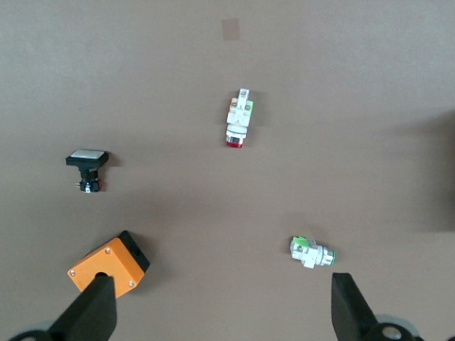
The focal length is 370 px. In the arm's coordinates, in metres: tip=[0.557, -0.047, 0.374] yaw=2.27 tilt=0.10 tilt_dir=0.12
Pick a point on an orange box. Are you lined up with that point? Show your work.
Orange box: at (112, 264)
Spot straight below the gripper: (255, 143)
Offset right in the picture: about -0.203 m
Offset up in the picture: about -0.160 m
Picture right, in the arm's axes = (cos(yaw), sin(yaw)) = (cos(2.27), sin(2.27)) = (-0.644, 0.765)
Picture up, in the arm's axes = (-sin(yaw), cos(yaw)) = (-0.765, -0.644)
Move = offset right * picture right + offset up * picture up = -0.203 * (-0.644, 0.765) + (-0.160) * (-0.765, -0.644) = (0.253, -0.052) m
Target = tip + move = (0.557, -0.047) + (0.253, -0.052) = (0.810, -0.099) m
Length of the move = sqrt(0.253^2 + (-0.052)^2) = 0.258 m
Lined up (within 0.02 m)? 0.258 >= 0.02, so no
